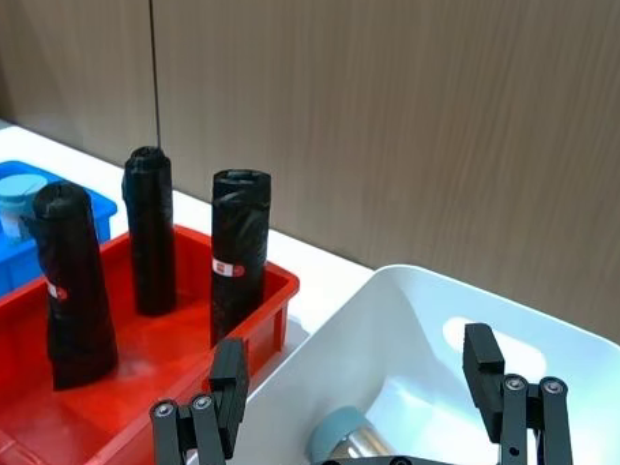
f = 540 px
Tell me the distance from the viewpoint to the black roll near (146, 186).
44.9 cm.
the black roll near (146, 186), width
3.7 cm.
